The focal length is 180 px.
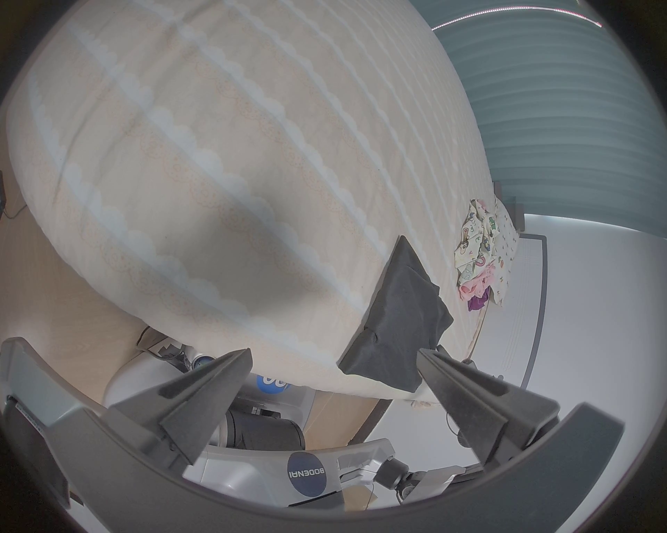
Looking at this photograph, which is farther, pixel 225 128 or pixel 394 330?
pixel 394 330

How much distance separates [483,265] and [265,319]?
621mm

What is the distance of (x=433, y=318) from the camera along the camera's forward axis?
0.316m

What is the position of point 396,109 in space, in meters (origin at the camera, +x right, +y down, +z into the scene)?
(0.103, -0.254, 0.223)

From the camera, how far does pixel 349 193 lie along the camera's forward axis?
0.617 feet

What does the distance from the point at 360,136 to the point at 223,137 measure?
5.99 inches

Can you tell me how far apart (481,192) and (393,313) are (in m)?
0.860

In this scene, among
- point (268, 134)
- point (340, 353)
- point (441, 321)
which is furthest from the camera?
point (441, 321)

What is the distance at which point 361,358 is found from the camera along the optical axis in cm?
20.1

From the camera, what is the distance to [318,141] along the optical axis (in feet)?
0.512

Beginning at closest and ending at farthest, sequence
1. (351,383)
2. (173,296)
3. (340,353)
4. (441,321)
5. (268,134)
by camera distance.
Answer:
(173,296) < (268,134) < (340,353) < (351,383) < (441,321)

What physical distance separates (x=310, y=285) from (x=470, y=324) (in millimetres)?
1030

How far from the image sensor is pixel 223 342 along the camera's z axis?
12.9 cm

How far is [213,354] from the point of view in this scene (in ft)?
0.411

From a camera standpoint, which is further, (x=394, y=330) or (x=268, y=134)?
(x=394, y=330)

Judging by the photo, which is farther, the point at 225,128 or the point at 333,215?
the point at 333,215

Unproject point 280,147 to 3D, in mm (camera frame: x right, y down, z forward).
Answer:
(-45, -102, 135)

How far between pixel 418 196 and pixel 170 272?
13.42 inches

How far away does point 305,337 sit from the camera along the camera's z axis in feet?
0.582

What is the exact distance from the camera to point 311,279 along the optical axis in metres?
0.173

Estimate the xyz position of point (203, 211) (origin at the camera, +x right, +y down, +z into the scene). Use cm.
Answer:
(-9.2, -4.0, 10.9)

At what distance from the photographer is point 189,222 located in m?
0.104

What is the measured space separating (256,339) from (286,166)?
154mm
